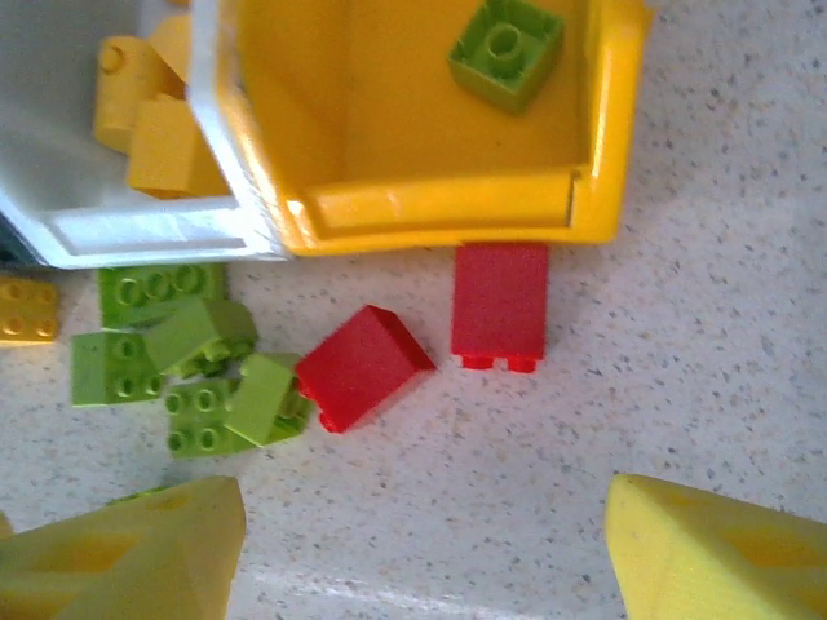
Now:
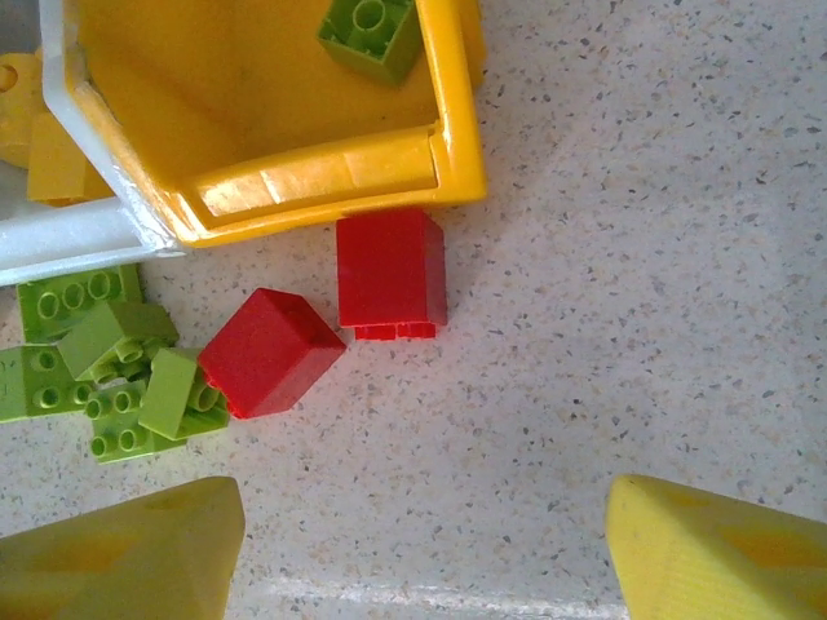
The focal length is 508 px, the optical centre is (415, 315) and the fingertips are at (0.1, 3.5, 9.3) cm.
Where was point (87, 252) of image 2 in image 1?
[186, 247]
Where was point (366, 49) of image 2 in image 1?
[496, 76]
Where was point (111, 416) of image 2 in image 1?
[190, 413]
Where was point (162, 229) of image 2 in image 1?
[272, 234]
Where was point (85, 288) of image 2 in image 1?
[169, 279]
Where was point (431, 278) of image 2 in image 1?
[542, 313]
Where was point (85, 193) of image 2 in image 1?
[189, 187]
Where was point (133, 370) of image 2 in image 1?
[214, 368]
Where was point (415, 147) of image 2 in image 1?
[554, 186]
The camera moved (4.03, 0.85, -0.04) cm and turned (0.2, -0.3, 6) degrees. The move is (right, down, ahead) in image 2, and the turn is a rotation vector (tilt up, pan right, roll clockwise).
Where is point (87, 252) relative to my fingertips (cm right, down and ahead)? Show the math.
In image 1: (186, 247)
Lens distortion: small
Corrected for the turn = (186, 247) rotated by (-0.2, 0.3, -6) degrees = (184, 273)
Disparity in x = 184 - 87 = 97 px
Pixels from centre = 184 - 415 = -231 px
Depth = (focal length * move right - pixels from centre * move ahead) / disparity = (508 * 4.03 - (-231) * (-0.04)) / 97 = (2047.24 - 9.24) / 97 = 2038 / 97 = 21.0 cm
Right of the camera ~ -13.8 cm
Down from the camera ~ -2.6 cm
Offset = (right, down, depth) - fingertips = (-13.8, -2.6, 21.0) - (0.1, 3.5, 9.3) = (-13.9, -6.1, 11.7) cm
Between the fingers? no
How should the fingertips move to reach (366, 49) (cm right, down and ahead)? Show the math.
In image 1: (496, 76)
Lens distortion: small
Corrected for the turn = (496, 76) rotated by (-0.2, 0.3, -6) degrees = (473, 71)
Disparity in x = 473 - 366 = 107 px
Pixels from centre = 473 - 415 = 58 px
Depth = (focal length * move right - pixels from centre * move ahead) / disparity = (508 * 4.03 - 58 * (-0.04)) / 107 = (2047.24 - (-2.32)) / 107 = 2049.56 / 107 = 19.2 cm
Right of the camera = (x - centre x) * depth / focal length = (366 - 415) * 19.2 / 508 = -1.9 cm
Down from the camera = (y - centre y) * depth / focal length = (49 - 315) * 19.2 / 508 = -10.1 cm
Offset = (right, down, depth) - fingertips = (-1.9, -10.1, 19.2) - (0.1, 3.5, 9.3) = (-2.0, -13.6, 9.9) cm
Between the fingers? no
